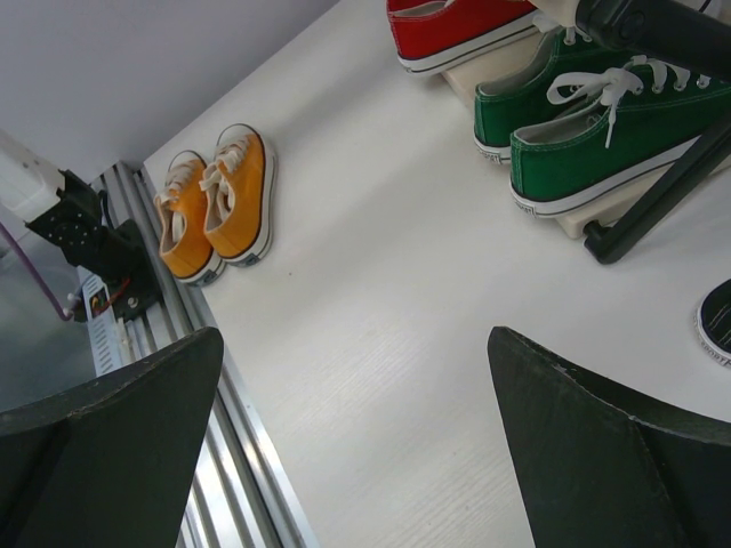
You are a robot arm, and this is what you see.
- In the direction the gripper is pointing, how far off is the orange shoe at (237, 183) (m)?
= 0.362
- The black shoe at (714, 311), relative to the gripper: left side or right side?
= right
- For the orange shoe at (237, 183), what's the left/right correction for the gripper (m)? Use signs: + is right.
= -0.153
- how much further does the gripper need to advance to be level with the black shoe at (714, 311)
Use m.
= 0.095
